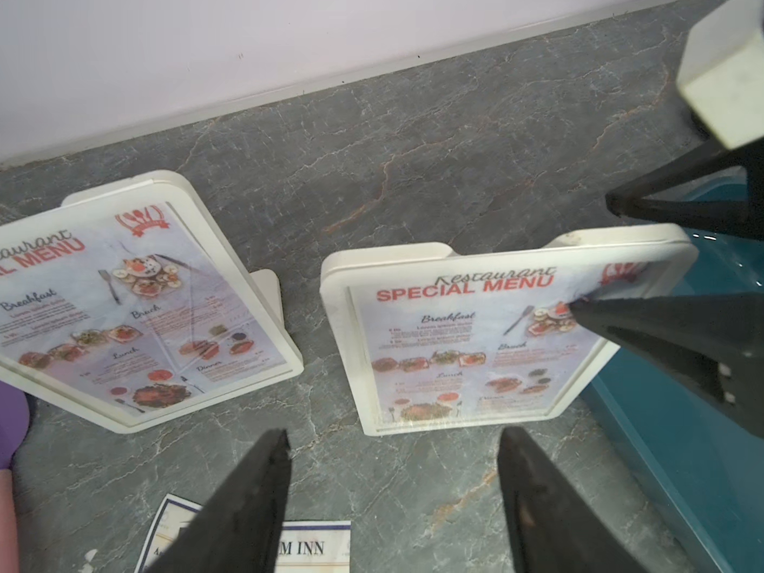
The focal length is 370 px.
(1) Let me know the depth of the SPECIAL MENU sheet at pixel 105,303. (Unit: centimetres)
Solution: 21.6 centimeters
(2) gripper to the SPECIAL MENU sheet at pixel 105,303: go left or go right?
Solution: left
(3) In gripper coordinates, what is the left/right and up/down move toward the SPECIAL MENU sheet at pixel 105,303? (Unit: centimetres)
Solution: 16.6 centimeters to the left / 3.9 centimeters down
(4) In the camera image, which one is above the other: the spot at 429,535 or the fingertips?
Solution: the fingertips
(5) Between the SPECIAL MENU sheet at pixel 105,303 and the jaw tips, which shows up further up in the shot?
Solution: the SPECIAL MENU sheet at pixel 105,303
